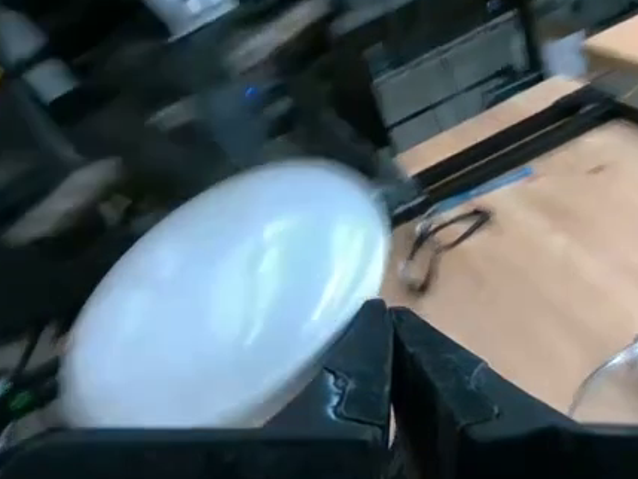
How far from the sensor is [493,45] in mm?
2948

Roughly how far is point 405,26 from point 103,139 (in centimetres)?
75.8

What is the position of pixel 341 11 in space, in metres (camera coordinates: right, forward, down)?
(0.043, 0.896, -0.425)

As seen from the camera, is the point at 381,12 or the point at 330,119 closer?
the point at 330,119

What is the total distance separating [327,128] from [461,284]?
244 mm

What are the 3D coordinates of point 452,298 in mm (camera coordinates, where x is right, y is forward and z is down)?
(146, 514, 64)

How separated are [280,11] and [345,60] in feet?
2.330

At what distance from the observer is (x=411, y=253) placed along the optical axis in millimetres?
594

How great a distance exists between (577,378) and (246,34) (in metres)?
0.366

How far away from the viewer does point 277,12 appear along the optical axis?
217 mm

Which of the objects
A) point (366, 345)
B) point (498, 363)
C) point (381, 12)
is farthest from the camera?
point (381, 12)

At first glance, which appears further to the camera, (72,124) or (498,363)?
(498,363)

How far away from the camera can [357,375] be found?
0.071 m

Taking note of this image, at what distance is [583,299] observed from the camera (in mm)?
441

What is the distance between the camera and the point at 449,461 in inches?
2.43

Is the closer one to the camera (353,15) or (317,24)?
(317,24)

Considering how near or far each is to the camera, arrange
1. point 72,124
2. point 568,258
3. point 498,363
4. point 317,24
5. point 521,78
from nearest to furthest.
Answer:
point 72,124 < point 317,24 < point 498,363 < point 568,258 < point 521,78

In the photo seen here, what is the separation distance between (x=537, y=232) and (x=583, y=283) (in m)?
0.094

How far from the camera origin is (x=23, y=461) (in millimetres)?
36

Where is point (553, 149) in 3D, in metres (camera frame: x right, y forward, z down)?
(0.321, 0.638, -0.123)

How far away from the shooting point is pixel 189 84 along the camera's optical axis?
200mm

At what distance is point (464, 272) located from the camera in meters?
0.536

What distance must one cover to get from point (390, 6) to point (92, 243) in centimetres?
75.8
